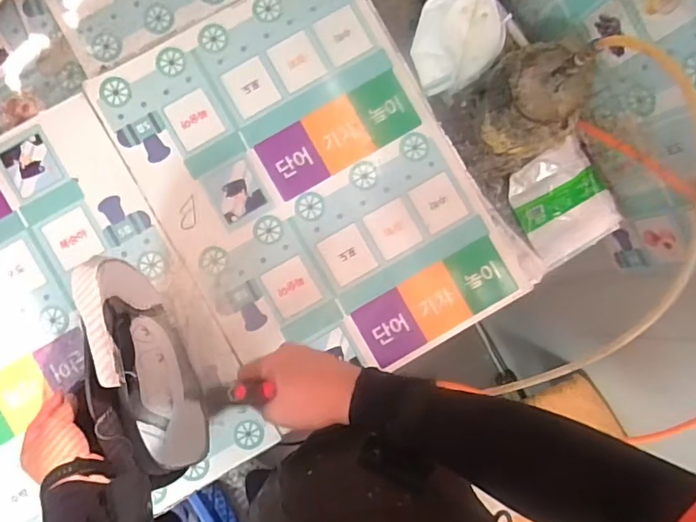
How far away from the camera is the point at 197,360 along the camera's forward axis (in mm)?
665

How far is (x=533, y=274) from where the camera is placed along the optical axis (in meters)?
0.749

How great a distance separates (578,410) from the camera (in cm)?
110.8

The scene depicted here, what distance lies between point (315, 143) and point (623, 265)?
503 mm

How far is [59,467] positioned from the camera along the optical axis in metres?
0.449

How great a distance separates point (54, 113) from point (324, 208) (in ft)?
1.253

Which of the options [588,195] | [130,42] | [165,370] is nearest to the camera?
[165,370]

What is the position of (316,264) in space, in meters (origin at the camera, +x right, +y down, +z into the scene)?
(-0.045, 0.007, 0.705)

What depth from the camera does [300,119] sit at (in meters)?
0.720

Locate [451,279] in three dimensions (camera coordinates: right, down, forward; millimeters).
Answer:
(136, 28, 724)

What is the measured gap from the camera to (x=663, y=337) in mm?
863

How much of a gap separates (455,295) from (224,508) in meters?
0.940

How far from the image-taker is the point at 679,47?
0.598 m

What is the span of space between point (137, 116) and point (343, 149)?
0.915ft

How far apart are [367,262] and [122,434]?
14.79 inches

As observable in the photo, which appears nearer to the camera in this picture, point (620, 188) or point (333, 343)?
point (333, 343)

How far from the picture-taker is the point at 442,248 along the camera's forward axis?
72.7 centimetres

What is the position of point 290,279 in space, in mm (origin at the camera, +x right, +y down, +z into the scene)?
(-79, 27, 698)

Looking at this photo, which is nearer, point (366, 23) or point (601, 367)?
point (366, 23)

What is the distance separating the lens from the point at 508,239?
2.449 feet

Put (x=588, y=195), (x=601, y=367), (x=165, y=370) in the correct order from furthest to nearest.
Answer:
(x=601, y=367) → (x=588, y=195) → (x=165, y=370)

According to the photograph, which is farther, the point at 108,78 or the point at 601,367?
the point at 601,367

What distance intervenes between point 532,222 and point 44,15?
0.719 m
